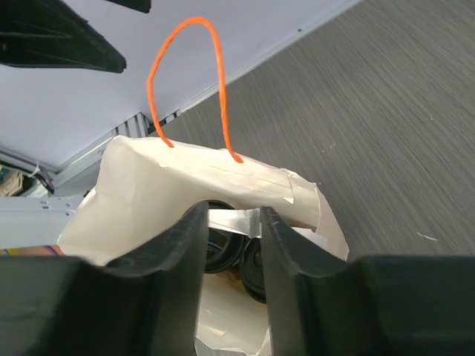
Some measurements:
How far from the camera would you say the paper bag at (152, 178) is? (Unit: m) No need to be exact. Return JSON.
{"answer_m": 0.31}
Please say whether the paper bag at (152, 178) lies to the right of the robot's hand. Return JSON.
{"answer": false}
